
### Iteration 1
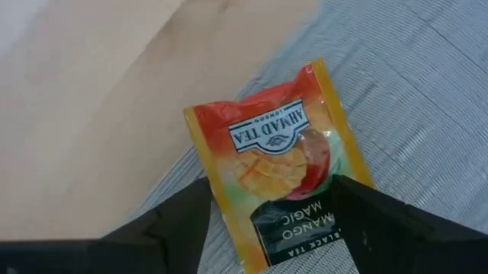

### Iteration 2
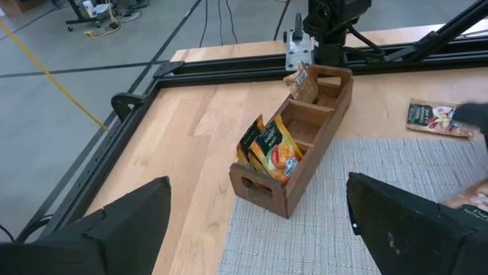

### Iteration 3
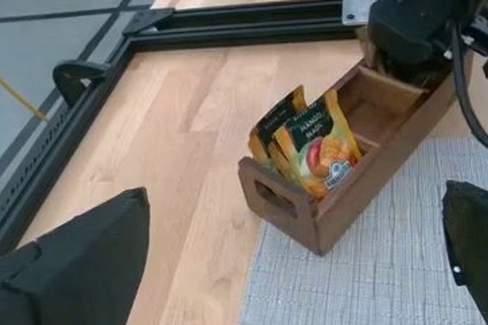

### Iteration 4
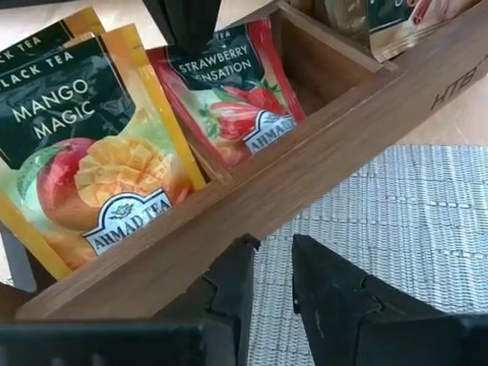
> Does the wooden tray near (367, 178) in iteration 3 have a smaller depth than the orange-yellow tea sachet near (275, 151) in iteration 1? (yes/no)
no
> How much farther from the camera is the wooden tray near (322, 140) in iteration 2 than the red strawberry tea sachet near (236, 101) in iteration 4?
203 mm
